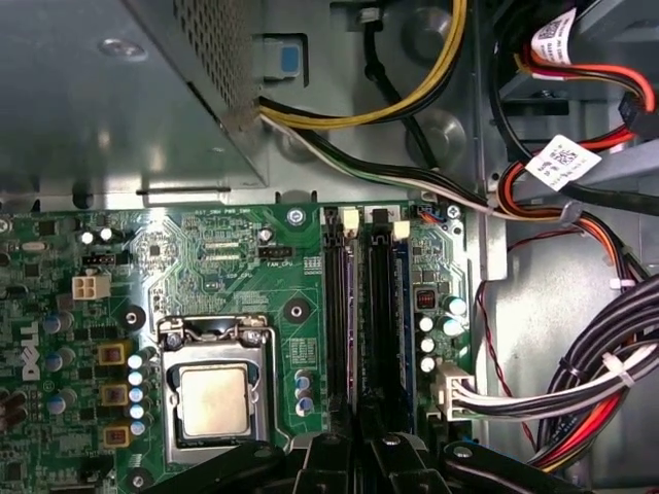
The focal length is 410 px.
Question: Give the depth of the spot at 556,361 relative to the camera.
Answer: I'd estimate 209 millimetres.

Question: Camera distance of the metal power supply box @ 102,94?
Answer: It's 75 millimetres away.

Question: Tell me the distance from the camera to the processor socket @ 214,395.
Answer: About 181 millimetres.

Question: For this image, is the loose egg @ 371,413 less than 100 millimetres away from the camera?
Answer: I can't answer that: there isn't a loose egg in the photo.

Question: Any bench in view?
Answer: no

